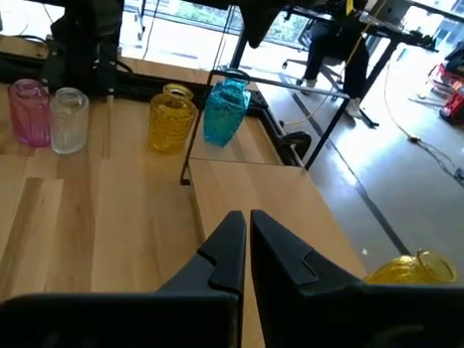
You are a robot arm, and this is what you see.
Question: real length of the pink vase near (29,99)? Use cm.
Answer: 9.0 centimetres

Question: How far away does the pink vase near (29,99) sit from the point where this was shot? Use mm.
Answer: 424 millimetres

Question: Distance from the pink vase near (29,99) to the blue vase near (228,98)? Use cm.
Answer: 29.1 centimetres

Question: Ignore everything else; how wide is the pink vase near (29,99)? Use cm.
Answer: 5.2 centimetres

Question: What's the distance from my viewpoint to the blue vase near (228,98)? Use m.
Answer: 0.535 metres

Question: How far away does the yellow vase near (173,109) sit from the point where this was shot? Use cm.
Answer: 48.8 centimetres

